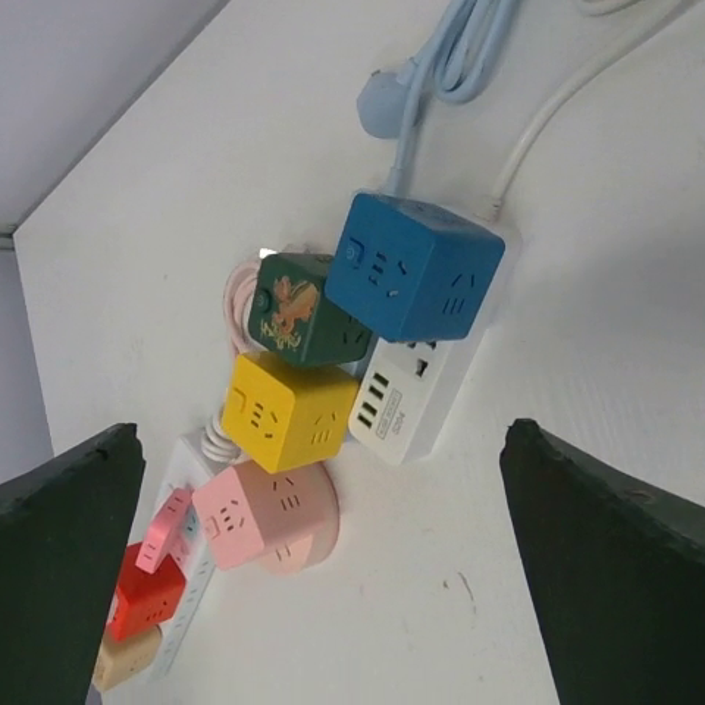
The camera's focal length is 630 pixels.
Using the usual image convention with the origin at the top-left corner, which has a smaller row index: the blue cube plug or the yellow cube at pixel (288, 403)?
The blue cube plug

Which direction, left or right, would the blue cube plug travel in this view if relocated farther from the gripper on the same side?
Right

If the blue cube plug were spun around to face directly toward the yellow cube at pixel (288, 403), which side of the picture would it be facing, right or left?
Left

